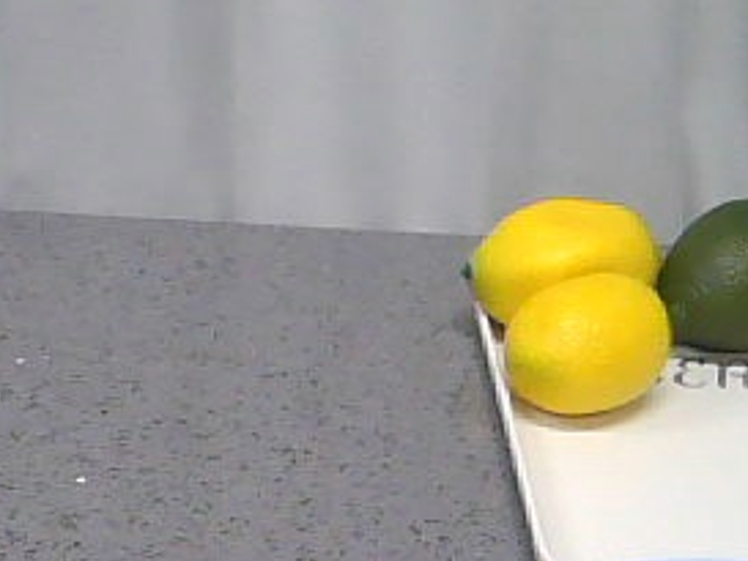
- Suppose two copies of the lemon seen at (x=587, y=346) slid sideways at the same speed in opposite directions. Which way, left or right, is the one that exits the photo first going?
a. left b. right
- b
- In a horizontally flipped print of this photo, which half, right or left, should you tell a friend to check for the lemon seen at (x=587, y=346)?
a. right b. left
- b
